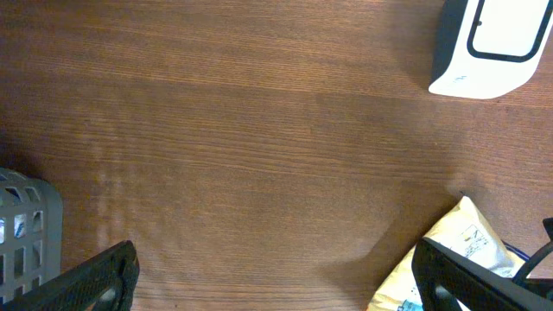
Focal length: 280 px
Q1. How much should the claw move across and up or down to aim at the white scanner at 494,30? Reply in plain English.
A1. To aim the arm at the white scanner at 494,30, jog it 223 mm right and 63 mm up.

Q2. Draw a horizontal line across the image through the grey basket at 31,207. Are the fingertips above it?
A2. No.

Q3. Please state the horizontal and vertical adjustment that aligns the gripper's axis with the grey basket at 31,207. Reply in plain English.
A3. The in-plane displacement from the gripper axis to the grey basket at 31,207 amounts to 256 mm left and 103 mm down.

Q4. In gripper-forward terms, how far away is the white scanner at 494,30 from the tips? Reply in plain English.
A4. In the pointing direction, the distance still to close between the jaws and the white scanner at 494,30 is 243 mm.

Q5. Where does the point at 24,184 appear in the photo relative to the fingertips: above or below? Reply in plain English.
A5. In the photo, the point at 24,184 is above the fingertips.

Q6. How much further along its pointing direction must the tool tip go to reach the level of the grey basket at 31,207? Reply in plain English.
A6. Projected onto the approach axis, the distance from the fingertips to the grey basket at 31,207 comes to 164 mm.

